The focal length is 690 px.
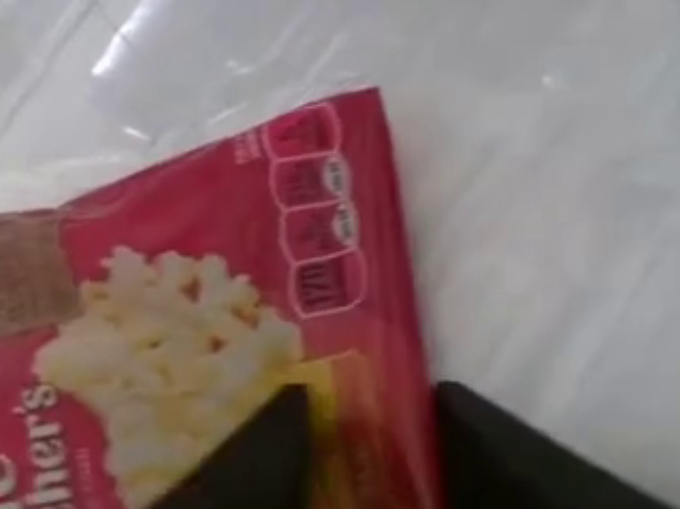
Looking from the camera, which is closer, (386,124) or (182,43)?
(386,124)

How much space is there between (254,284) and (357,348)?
23mm

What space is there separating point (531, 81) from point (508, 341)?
4.4 centimetres

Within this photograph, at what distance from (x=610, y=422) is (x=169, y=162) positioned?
3.22 inches

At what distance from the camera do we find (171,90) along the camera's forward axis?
143 mm

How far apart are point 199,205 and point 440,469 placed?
0.191 feet

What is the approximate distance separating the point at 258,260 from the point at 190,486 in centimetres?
5.1

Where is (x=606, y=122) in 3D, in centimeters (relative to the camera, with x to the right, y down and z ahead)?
(4.1, -2.0, 11.0)

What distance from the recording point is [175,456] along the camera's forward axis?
107 mm

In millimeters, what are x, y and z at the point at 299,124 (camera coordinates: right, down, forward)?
(-7, -21, 114)

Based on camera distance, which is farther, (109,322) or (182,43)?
(182,43)

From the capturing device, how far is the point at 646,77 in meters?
0.110

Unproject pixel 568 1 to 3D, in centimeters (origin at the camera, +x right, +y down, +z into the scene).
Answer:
(3.8, -4.2, 11.9)

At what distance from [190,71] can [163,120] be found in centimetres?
1.2

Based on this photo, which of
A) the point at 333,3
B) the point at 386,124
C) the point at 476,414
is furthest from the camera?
the point at 333,3

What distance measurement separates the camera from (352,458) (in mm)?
94

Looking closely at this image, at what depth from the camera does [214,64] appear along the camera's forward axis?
14.1 centimetres

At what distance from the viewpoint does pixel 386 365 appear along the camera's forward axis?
0.098m

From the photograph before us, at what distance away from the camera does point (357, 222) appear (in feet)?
0.361

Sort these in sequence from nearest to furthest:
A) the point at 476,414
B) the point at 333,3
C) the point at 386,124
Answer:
the point at 476,414 → the point at 386,124 → the point at 333,3

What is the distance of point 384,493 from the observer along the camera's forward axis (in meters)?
0.091

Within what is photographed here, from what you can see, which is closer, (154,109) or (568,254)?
(568,254)

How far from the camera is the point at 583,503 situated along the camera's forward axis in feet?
0.219
